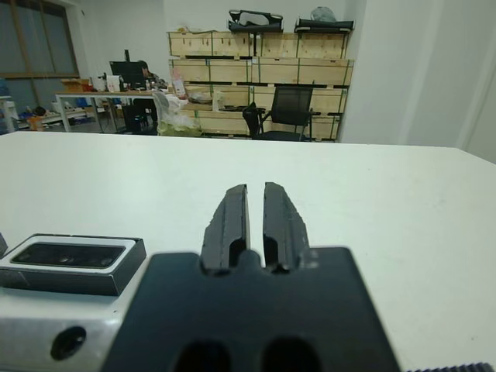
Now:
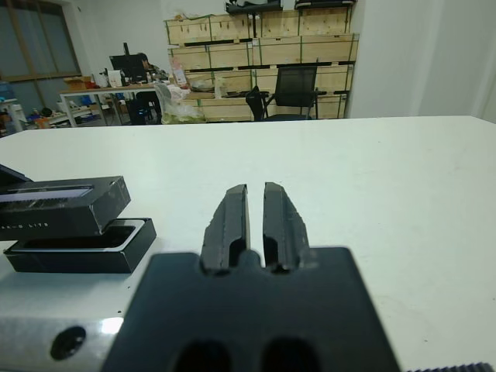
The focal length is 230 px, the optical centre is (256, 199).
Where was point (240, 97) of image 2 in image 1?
[237, 111]
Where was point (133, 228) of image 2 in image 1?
[123, 248]
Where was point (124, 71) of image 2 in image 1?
[123, 77]
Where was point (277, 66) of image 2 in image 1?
[275, 85]
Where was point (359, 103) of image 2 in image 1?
[351, 126]
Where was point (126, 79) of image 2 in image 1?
[125, 85]
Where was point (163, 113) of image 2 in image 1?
[159, 121]
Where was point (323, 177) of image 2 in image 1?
[315, 202]
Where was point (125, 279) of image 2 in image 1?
[113, 302]
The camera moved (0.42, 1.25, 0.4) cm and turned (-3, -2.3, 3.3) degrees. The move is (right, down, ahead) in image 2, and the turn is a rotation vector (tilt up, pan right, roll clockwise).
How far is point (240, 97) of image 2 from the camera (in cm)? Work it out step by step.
Match in image 1: (237, 111)
Lens distortion: small
With the camera's turn undone = (237, 111) rotated by (3, 2.3, -3.3) degrees = (240, 98)
Disparity in y = 98 - 97 = 1 px, too small to triangulate
Estimated depth ≈ 274.8 cm
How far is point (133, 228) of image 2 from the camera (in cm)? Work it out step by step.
Match in image 1: (123, 248)
Lens distortion: small
With the camera's turn undone = (123, 248) rotated by (3, 2.3, -3.3) degrees = (139, 242)
Disparity in y = 242 - 228 = 14 px
Pixels from centre = 242 - 199 = 43 px
Depth = (focal length × move down - pixels from centre × move ahead) / disparity = (230 × 1.25 - 43 × 0.4) / 14 = (287.5 - 17.2) / 14 = 270.3 / 14 = 19.3 cm
